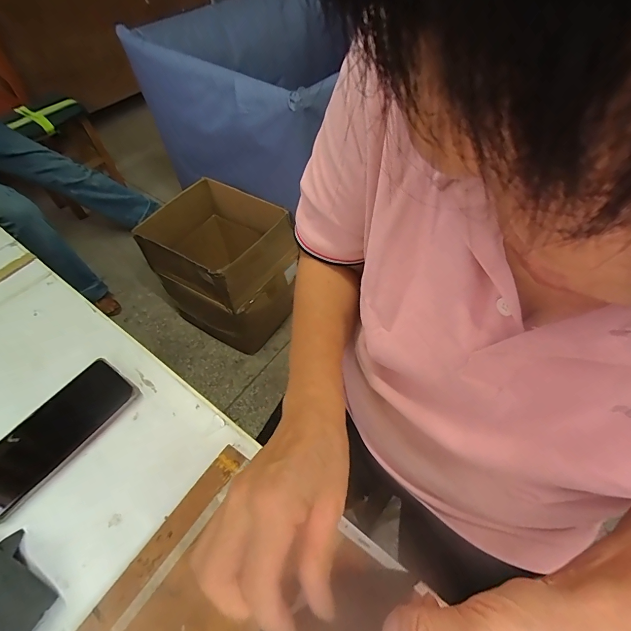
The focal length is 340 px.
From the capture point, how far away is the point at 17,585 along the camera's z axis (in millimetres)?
271

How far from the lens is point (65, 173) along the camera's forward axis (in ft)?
4.507

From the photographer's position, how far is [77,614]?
279mm

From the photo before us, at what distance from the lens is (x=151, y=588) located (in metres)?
0.279

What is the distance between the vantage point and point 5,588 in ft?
0.868

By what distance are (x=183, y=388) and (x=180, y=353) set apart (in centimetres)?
101.3

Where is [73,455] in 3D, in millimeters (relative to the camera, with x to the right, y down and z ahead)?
(-248, 144, 349)

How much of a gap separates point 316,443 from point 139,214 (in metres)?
1.914

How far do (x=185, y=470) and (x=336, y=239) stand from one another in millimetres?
277

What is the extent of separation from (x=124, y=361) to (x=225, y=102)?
0.900 m

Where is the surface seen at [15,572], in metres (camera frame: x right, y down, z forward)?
(-0.242, 0.208, 0.274)

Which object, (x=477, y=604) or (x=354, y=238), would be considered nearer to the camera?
(x=477, y=604)

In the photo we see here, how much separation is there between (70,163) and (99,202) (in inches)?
7.36

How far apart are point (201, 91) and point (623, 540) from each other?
1.335 meters

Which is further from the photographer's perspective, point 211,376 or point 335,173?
point 211,376

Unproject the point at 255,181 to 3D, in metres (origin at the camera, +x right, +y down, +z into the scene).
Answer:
(-0.190, -0.425, 1.075)

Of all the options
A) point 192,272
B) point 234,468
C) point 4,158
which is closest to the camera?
point 234,468

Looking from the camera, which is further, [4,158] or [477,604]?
[4,158]

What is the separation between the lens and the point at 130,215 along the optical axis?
5.754 ft

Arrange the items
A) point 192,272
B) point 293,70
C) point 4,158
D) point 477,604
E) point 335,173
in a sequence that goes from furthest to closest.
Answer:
point 293,70 → point 4,158 → point 192,272 → point 335,173 → point 477,604

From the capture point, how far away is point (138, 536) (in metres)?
0.314

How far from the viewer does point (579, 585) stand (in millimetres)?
172

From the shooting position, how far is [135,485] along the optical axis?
339 millimetres
